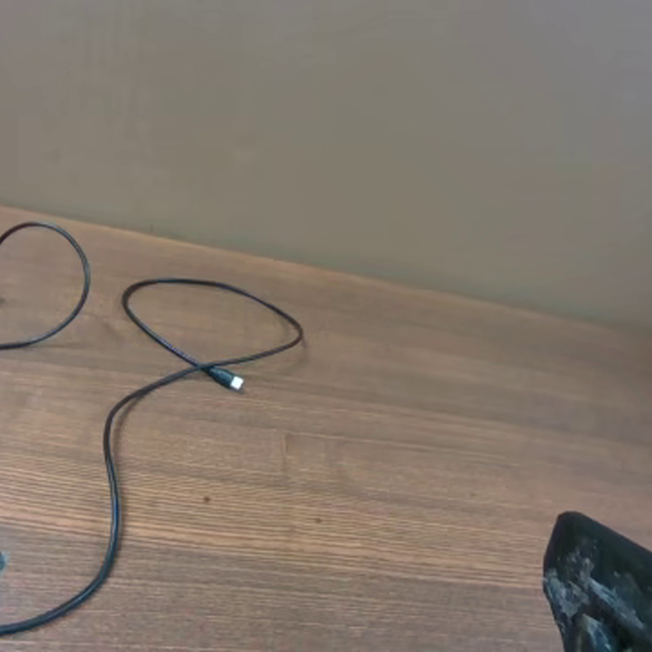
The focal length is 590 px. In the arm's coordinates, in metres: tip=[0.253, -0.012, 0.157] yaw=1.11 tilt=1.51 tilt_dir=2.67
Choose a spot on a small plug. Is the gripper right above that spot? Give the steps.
Small plug: pixel (230, 381)
Spot straight below the gripper: below the picture
Error right in the picture: about 0.005 m
Error up in the picture: about 0.280 m
Picture right, in the arm's axes = (cos(yaw), sin(yaw)) = (cos(1.11), sin(1.11)) = (0.445, 0.896)
Picture up, in the arm's axes = (-sin(yaw), cos(yaw)) = (-0.896, 0.445)
Move = error right * picture right + error up * picture up = 0.005 * (0.445, 0.896) + 0.280 * (-0.896, 0.445) = (-0.249, 0.129) m
Goal = tip + move = (0.253, -0.012) + (-0.249, 0.129) = (0.004, 0.117) m
Distance to move = sqrt((-0.249)^2 + 0.129^2) = 0.280 m
Lined up (within 0.02 m)? 0.280 >= 0.02, so no
